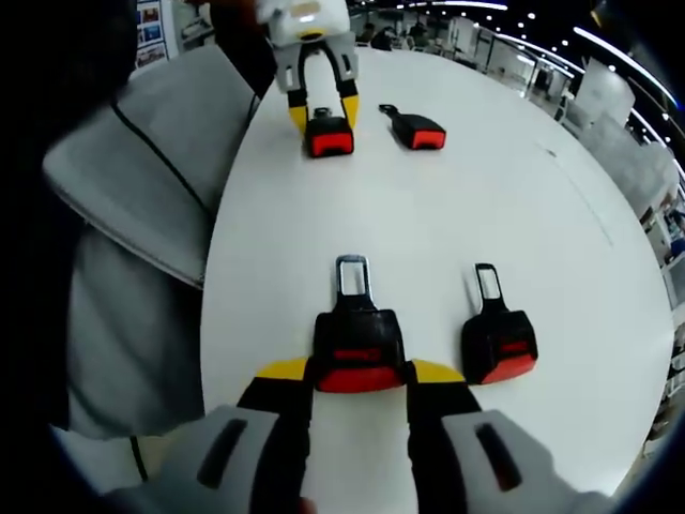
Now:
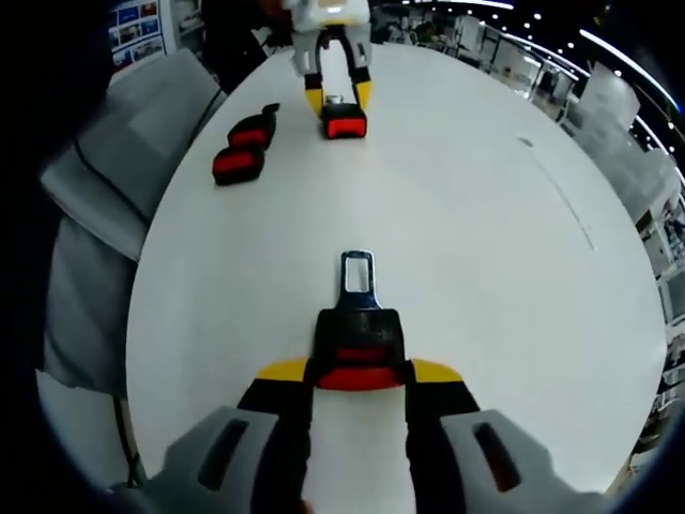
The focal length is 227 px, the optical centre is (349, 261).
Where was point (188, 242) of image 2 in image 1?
[286, 254]
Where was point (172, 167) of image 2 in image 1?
[219, 168]
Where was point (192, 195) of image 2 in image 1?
[268, 199]
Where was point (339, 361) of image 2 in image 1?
moved
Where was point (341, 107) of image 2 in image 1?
moved
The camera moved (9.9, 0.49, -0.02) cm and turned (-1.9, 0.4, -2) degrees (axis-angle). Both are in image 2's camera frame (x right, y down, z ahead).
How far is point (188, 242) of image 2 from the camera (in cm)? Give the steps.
In image 1: (286, 254)
Lens distortion: too large to triangulate
Depth by eye ≈ 17.2 cm
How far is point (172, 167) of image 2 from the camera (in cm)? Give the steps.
In image 1: (219, 168)
Lens distortion: too large to triangulate
Depth by eye ≈ 24.9 cm
